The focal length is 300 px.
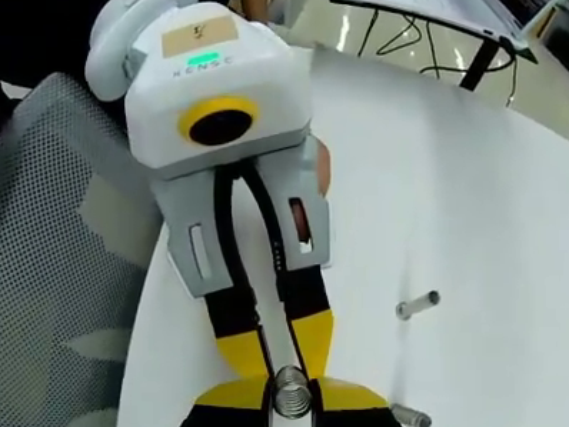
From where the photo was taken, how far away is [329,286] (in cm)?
25.8

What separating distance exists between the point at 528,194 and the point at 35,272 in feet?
1.826

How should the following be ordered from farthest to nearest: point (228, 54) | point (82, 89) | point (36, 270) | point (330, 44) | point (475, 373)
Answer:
point (330, 44) > point (475, 373) > point (82, 89) > point (36, 270) > point (228, 54)

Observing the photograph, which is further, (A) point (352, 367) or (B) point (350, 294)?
(B) point (350, 294)

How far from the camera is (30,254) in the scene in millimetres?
165

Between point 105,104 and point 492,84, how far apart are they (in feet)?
7.969

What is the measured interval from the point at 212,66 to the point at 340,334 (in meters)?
0.225

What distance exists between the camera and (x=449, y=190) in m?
0.314

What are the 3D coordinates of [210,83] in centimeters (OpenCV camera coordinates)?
(-2.2, -4.0, 8.4)

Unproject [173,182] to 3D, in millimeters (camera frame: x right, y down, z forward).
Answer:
(-54, -16, 141)

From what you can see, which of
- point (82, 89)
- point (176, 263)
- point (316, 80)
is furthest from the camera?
point (316, 80)

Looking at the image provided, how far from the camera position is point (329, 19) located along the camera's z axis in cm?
187.7

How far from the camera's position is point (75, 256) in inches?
8.17

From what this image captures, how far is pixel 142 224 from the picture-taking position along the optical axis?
0.278m

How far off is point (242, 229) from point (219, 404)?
20.8 cm

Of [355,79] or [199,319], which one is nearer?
[199,319]

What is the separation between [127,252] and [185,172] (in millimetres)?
174

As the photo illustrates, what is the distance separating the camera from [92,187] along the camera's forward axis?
0.222m

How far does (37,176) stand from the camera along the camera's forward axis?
0.168m

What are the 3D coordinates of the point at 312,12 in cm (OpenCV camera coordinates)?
(20.4, -153.6, 192.2)

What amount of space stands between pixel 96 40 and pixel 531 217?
460 millimetres

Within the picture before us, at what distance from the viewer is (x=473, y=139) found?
361 mm
